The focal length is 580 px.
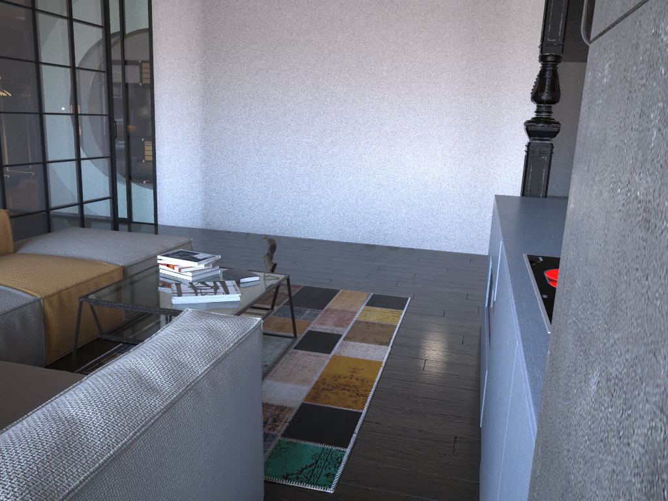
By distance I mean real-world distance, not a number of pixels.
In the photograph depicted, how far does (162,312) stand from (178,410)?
134cm

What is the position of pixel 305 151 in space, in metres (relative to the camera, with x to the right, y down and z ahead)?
(-0.29, -1.05, 5.95)

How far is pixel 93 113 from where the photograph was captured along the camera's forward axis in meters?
5.05

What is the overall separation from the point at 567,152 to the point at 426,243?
20.5 feet

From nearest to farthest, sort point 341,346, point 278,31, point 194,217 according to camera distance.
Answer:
point 341,346 < point 278,31 < point 194,217

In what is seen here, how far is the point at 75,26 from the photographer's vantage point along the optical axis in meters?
4.73

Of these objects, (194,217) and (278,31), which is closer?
(278,31)

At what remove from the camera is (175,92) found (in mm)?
6153

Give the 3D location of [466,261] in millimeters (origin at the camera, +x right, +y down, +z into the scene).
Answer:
(1239, 66, 5426)

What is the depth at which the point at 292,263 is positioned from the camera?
5.05 m

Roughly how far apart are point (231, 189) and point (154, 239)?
2.29 m

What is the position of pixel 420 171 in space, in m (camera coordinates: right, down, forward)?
(0.85, -0.81, 5.71)

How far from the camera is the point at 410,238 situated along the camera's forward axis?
587 cm

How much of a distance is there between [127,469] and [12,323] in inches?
71.7

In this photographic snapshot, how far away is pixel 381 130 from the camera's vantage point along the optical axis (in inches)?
225

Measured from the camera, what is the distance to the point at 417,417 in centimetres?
252

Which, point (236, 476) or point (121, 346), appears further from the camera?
point (121, 346)

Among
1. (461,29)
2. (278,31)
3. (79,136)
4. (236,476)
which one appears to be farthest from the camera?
(278,31)

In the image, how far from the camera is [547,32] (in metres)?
3.44

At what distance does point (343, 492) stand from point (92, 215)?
404 cm

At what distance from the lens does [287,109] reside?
5901 millimetres

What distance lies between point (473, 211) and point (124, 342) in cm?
387

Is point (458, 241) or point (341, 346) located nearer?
point (341, 346)
